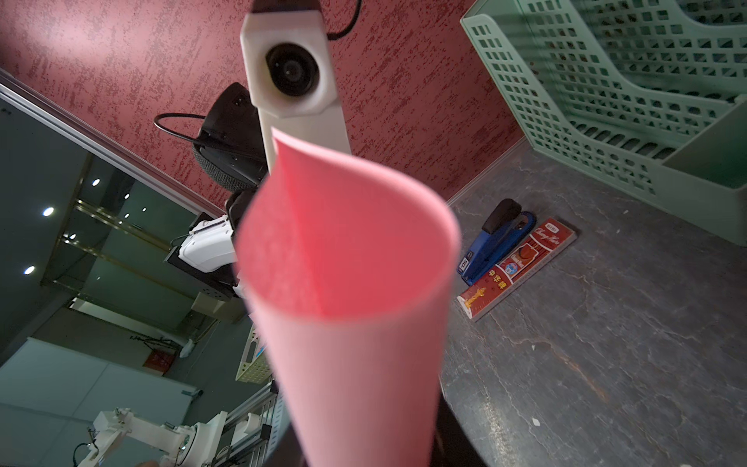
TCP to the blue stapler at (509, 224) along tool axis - 33.3 centimeters
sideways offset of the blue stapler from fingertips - right by 23.3 centimeters
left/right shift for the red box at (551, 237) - right by 27.3 centimeters
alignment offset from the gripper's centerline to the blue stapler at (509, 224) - right by 23.3 centimeters and down by 10.2 centimeters
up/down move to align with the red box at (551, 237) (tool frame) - down by 10.0 centimeters
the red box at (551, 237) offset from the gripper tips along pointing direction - 28.8 centimeters
